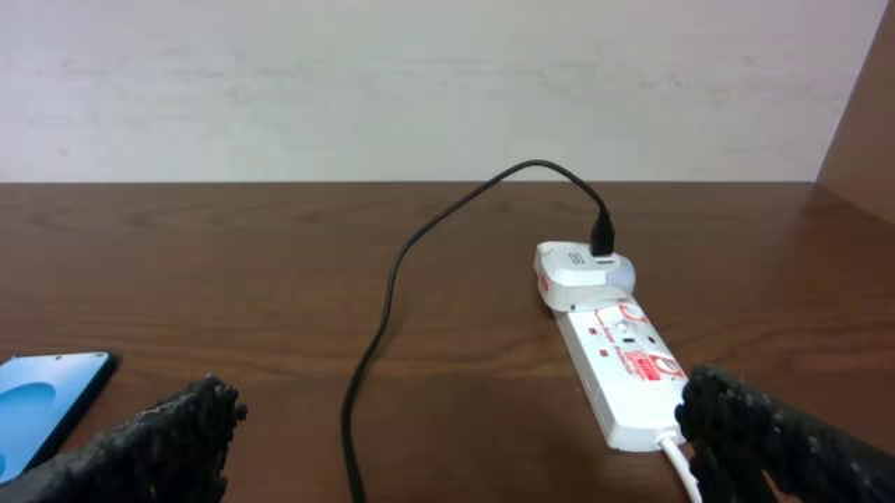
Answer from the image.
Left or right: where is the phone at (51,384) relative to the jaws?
left

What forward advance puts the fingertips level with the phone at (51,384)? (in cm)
16.0cm

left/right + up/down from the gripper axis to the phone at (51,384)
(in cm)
26.1cm left; 13.4cm down

